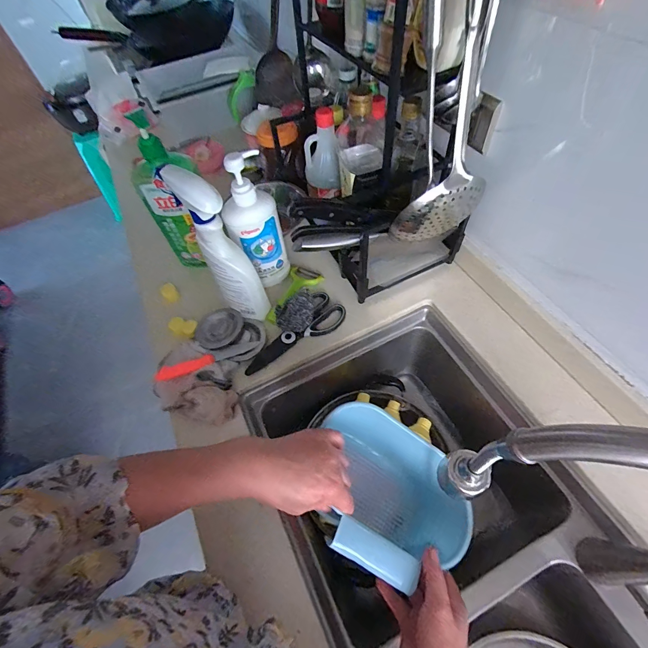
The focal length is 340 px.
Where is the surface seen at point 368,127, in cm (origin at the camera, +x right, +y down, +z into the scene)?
(7.6, -33.9, 58.2)

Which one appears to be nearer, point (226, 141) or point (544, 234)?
point (544, 234)

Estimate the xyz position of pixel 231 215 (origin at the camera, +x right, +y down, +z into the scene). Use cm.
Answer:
(-14.4, -17.0, 53.0)

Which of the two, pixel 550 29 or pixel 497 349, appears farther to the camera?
pixel 497 349

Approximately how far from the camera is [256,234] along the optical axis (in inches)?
21.78

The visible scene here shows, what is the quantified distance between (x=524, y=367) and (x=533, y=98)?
394mm

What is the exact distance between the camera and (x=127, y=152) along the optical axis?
1054 millimetres

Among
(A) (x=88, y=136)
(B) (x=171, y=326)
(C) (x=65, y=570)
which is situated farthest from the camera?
(A) (x=88, y=136)

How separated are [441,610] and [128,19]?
6.248 feet

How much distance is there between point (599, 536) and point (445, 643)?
26.1 centimetres

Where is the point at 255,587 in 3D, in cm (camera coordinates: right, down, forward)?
(-8.2, 31.7, 40.7)

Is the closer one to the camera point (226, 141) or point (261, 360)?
point (261, 360)

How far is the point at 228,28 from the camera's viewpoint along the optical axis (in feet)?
3.716

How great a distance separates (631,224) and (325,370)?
498 millimetres

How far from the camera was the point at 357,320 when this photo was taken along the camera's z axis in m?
0.613

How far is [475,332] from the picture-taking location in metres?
0.586

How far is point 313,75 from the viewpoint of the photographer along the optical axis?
0.692 m

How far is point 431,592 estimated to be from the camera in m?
0.354

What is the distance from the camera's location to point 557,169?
0.509 m

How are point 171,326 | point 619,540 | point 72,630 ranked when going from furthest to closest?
point 171,326 > point 619,540 > point 72,630

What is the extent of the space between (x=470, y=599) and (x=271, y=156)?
0.847 metres

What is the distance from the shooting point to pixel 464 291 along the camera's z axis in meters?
0.628

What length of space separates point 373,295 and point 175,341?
1.218 feet
